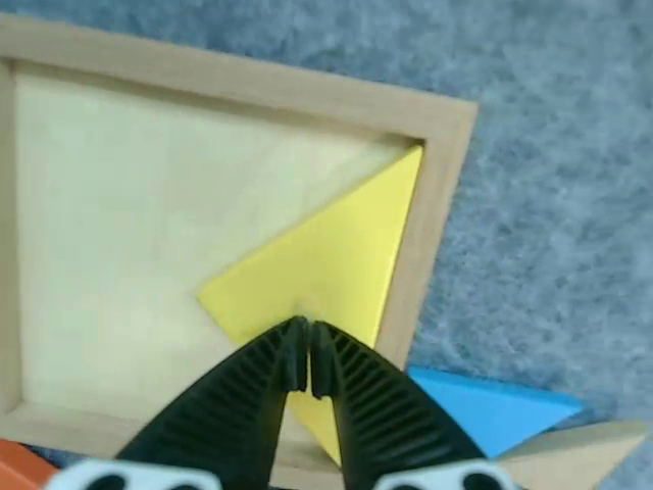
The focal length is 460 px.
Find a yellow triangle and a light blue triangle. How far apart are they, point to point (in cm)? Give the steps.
Yellow triangle: pixel (337, 246), depth ≈ 11.8 cm
Light blue triangle: pixel (489, 407), depth ≈ 12.8 cm
Difference in the image plane ≈ 6.1 cm
Depth difference = 12.8 - 11.8 = 1.0 cm
Distance = sqrt(difference in the image plane^2 + depth difference^2) = sqrt(6.1^2 + 1.0^2) = 6.2 cm
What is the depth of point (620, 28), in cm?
10.6
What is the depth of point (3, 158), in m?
0.118
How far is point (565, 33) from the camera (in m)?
0.107
